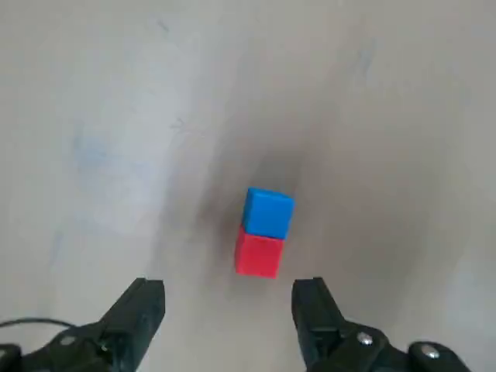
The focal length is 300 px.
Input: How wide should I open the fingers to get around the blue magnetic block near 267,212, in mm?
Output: Around 39 mm.
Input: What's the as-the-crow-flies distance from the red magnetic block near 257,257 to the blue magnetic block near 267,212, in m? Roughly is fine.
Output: Around 0.04 m.
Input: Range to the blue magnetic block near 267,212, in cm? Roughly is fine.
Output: Around 25 cm.
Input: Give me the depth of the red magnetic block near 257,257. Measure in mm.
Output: Around 248 mm.
